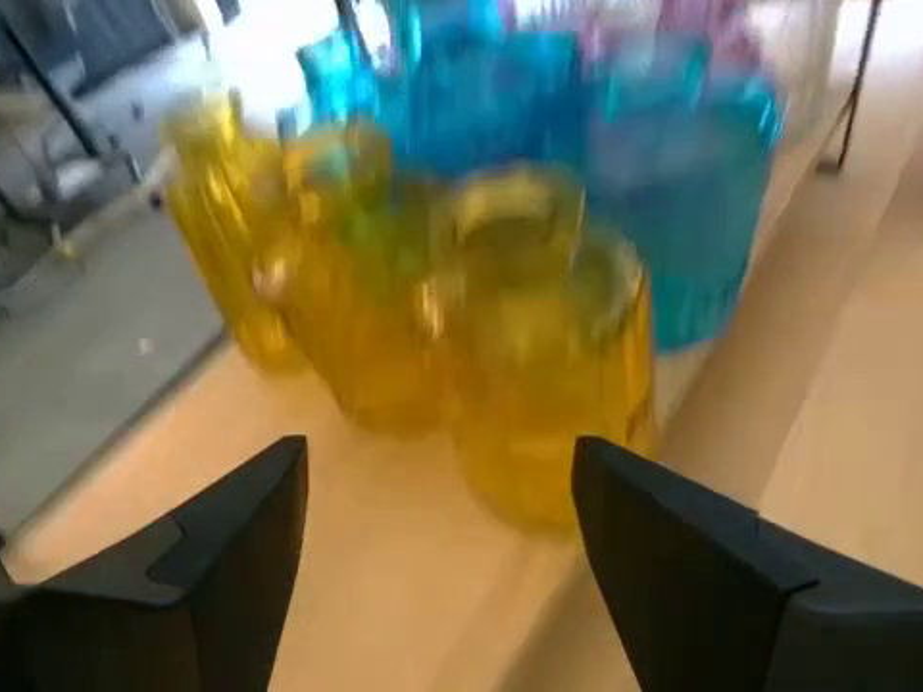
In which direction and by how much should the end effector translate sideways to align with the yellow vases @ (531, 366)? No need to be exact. Should be 0.03 metres right.
